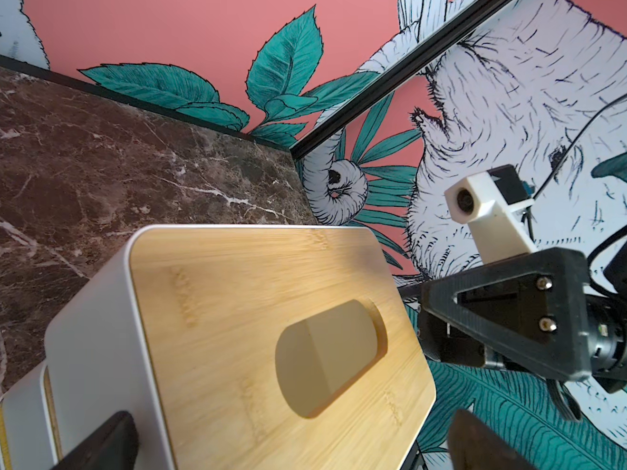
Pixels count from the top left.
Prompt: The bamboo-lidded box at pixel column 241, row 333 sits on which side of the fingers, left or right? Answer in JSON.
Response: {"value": "left"}

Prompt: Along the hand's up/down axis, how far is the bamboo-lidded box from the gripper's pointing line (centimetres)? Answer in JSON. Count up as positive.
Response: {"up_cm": 0.5}

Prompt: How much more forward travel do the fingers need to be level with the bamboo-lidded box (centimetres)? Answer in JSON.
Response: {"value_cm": 3.2}

